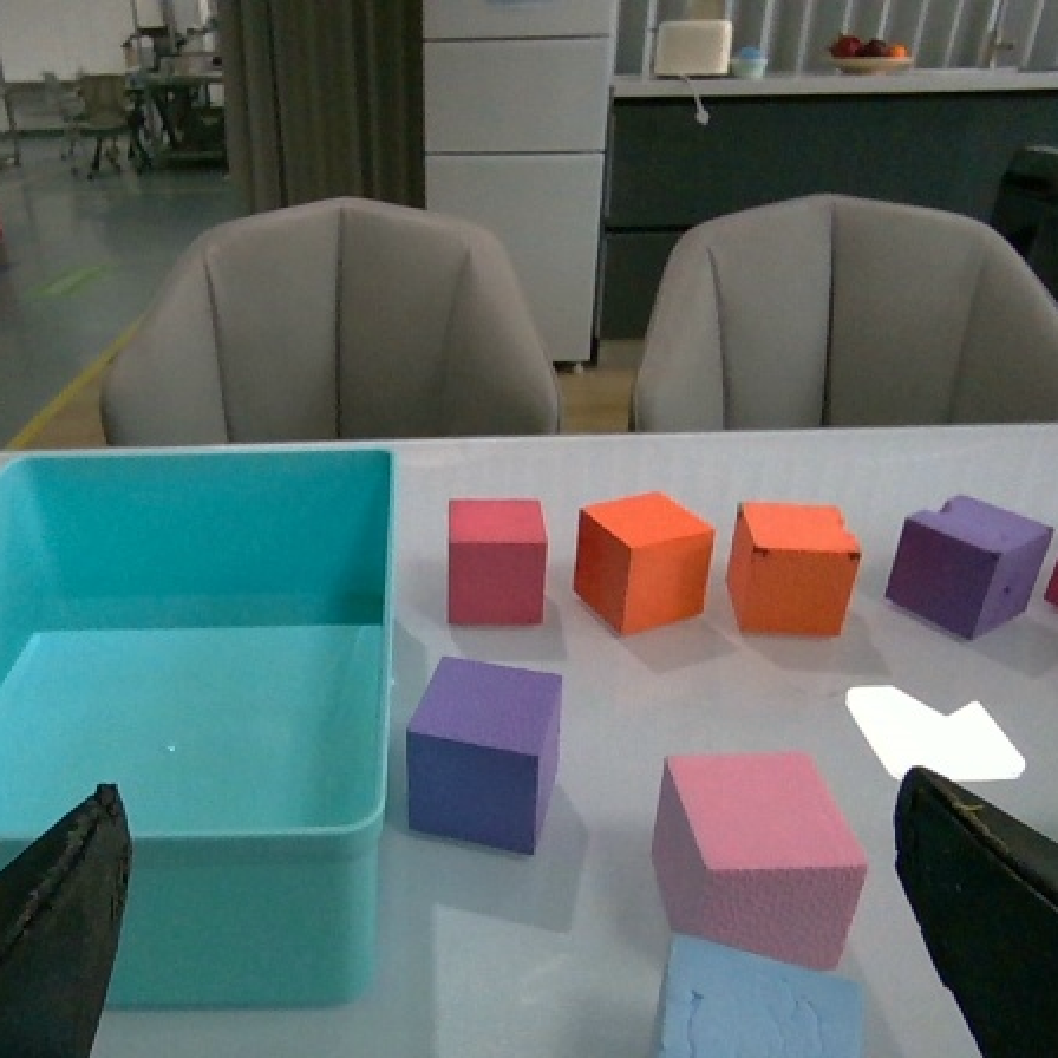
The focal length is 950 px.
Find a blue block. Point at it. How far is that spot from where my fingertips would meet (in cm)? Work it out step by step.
Where the fingertips would meet: pixel (483, 778), depth ≈ 10.2 cm
Blue block: pixel (761, 1037), depth ≈ 27.6 cm
Ahead = object depth − fingertip depth = 27.6 − 10.2 = 17.4 cm
Right of the fingertips ≈ 9.7 cm
Down from the fingertips ≈ 11.4 cm
Straight-line distance = √(ahead² + right² + down²) = √(17.4² + 9.7² + 11.4²) = 23.0 cm
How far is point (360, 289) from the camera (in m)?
1.034
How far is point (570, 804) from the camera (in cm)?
44.8
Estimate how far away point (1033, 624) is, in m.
0.572
